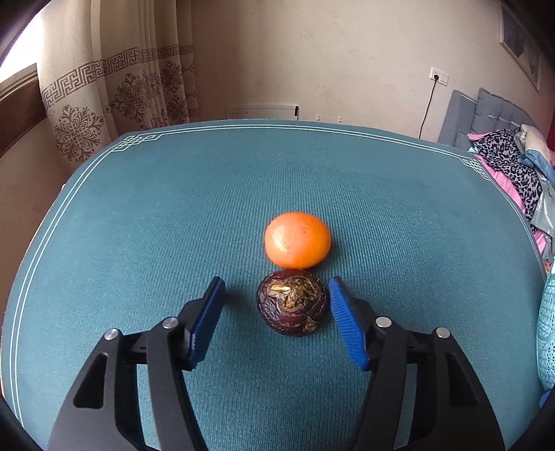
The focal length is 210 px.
[request] How far is the surface at (x=300, y=86) from where the picture was taken? In inches, please. Just the number.
[reply] 39.8
[request] What's the camera's distance to the surface at (x=297, y=328)? In inches, please. Just the number.
[reply] 4.0
[request] does the surface at (x=197, y=278) sit further than 2 inches away from the lens
Answer yes or no.
[reply] yes
[request] Please give distance of the surface at (x=300, y=86) from the surface at (x=363, y=198). In inches, please. Just the number.
[reply] 44.4
[request] Determine whether the surface at (x=274, y=399) or the surface at (x=386, y=300) is closer to the camera.
[reply] surface at (x=274, y=399)
[request] distance from camera to the surface at (x=239, y=344)? In inches, please. Just the number.
[reply] 4.3
